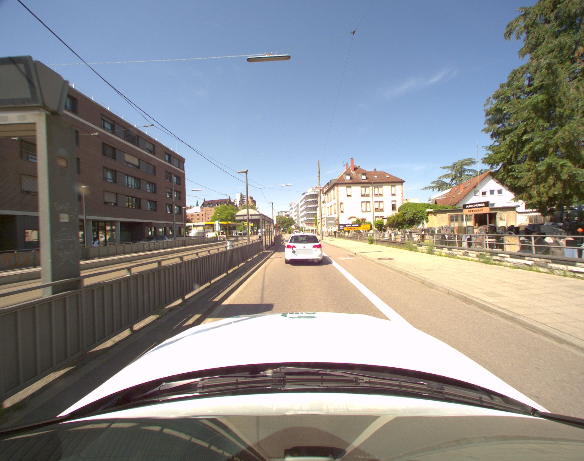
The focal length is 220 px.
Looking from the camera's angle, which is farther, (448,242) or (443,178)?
(443,178)

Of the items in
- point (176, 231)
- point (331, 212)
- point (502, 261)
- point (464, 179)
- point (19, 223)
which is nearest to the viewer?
point (502, 261)

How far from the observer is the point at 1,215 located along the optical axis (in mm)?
17475

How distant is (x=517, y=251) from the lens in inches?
283

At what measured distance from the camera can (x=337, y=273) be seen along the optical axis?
25.3 ft

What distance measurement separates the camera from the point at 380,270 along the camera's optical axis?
325 inches

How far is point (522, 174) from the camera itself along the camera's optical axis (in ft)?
27.3

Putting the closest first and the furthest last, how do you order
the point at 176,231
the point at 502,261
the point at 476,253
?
the point at 502,261 < the point at 476,253 < the point at 176,231

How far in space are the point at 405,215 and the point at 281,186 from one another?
19.5 metres

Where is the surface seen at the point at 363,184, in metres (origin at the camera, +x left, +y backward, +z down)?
(-14.74, -47.95, -9.79)

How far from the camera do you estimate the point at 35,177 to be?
19.6m

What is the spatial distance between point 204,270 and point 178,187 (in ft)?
143

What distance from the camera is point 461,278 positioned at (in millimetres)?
6074

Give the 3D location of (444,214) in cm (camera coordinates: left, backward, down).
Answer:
(-1996, -2932, -199)

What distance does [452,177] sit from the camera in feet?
258

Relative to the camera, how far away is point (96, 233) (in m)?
27.5

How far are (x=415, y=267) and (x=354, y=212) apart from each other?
133 feet

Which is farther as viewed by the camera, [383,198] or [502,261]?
[383,198]

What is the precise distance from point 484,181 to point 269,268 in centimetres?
1127

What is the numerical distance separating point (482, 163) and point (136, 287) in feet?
46.0

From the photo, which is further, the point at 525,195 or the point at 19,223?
the point at 19,223

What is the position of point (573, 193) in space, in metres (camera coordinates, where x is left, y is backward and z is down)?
(-9.74, -7.67, -1.26)

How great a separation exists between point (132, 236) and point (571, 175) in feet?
141
